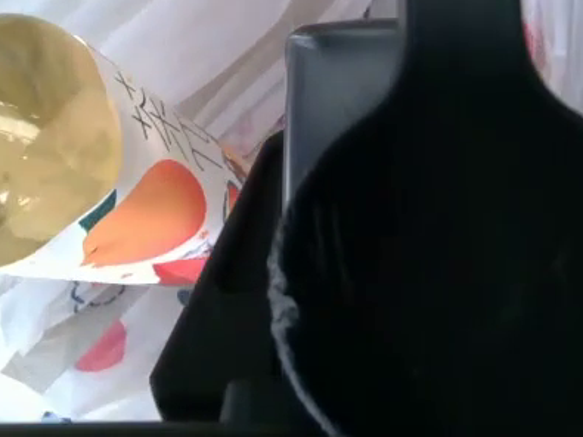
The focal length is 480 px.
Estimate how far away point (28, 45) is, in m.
0.113
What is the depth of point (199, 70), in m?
0.247
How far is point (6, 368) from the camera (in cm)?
22.5
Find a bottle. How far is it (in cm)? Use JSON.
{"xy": [43, 176], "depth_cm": 11.1}
